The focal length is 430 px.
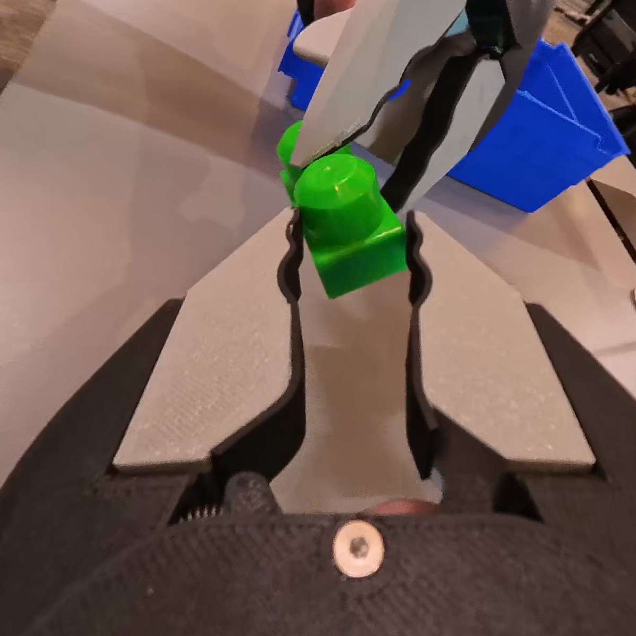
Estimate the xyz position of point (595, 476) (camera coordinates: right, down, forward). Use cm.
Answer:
(4.1, 2.2, 6.2)

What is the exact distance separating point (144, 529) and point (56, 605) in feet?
0.036

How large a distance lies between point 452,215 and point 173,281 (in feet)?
0.791

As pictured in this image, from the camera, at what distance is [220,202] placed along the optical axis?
0.878ft

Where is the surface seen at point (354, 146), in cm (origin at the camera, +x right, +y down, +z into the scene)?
(3.3, -15.1, 34.6)

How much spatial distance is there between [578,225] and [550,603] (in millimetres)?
492

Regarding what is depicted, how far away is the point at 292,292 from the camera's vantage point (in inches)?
4.08

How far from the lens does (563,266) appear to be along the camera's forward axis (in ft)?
1.272

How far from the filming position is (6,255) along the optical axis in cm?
20.8

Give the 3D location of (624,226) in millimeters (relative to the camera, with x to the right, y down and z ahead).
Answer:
(384, -117, 485)

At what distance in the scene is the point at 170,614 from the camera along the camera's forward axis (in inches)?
2.03

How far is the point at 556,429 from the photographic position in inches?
2.66

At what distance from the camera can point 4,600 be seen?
5.8cm

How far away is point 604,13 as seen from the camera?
2.295 metres

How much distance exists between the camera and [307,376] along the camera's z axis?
0.238m
